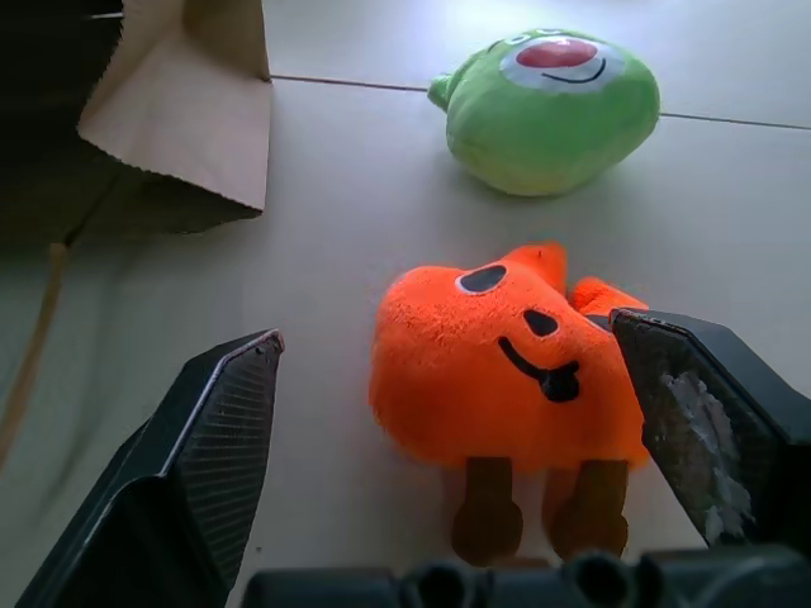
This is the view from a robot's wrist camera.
The camera sees the green plush toy located at (548,107) at a depth of 0.18 meters.
The orange toy located at (499,376) lies at roughly 0.12 meters from the camera.
The green plush toy located at (548,107) is approximately 0.08 meters in width.
